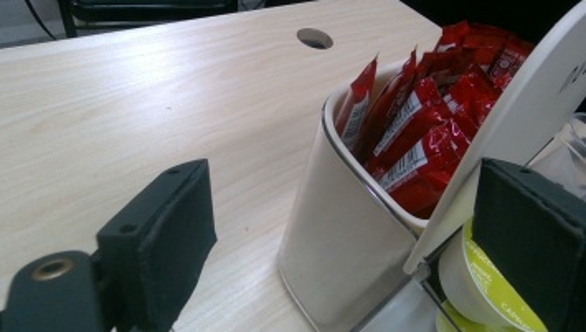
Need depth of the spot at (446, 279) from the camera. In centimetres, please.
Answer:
It's roughly 15.8 cm from the lens.
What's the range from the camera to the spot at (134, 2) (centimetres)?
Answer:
Roughly 87.4 cm from the viewpoint.
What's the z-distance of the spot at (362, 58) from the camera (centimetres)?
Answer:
It's 45.5 cm away.
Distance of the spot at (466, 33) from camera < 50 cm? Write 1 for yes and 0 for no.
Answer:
1
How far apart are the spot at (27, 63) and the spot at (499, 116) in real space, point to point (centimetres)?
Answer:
About 38.1 cm apart.
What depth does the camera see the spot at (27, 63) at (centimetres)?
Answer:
It's 32.5 cm away.
